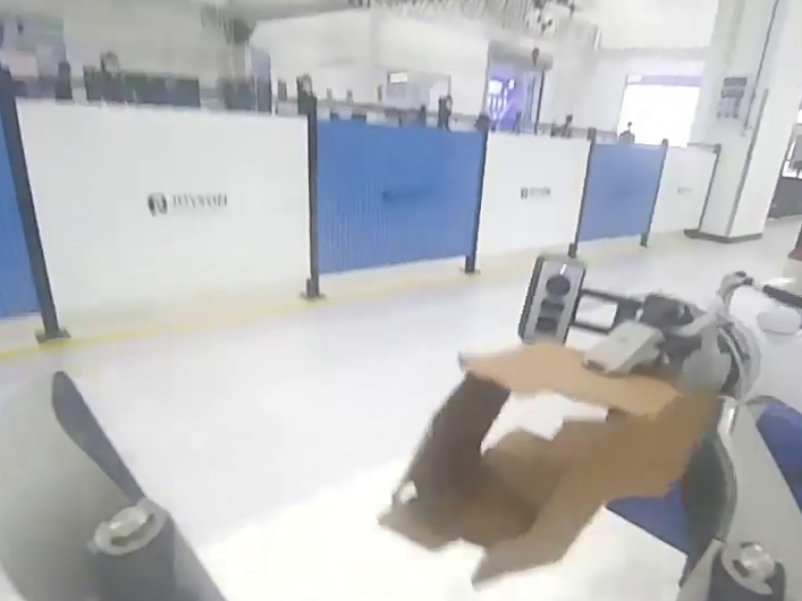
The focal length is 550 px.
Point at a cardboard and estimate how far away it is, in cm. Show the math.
Position in the image: (525, 496)
Opposite edges: (492, 577), (597, 372)
Size in the image = sqrt((597 - 492)^2 + (577 - 372)^2) = 230 px
Physical size: about 10.4 cm
Depth = focal length * physical size / size in the image = 550 * 10.4 / 230 = 24.9 cm
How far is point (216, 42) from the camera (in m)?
5.153
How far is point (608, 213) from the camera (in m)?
5.074
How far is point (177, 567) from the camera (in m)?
0.075
